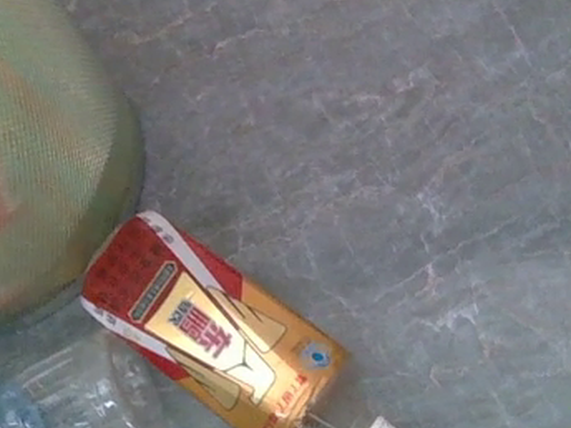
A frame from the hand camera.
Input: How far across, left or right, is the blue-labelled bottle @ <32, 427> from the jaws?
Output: left: 116 millimetres
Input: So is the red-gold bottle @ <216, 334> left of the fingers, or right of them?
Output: left
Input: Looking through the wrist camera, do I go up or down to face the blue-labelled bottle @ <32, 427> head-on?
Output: down
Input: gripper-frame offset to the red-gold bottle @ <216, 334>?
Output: left: 20 millimetres, down: 153 millimetres, forward: 180 millimetres
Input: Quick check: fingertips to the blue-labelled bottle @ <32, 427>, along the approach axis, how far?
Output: 167 millimetres
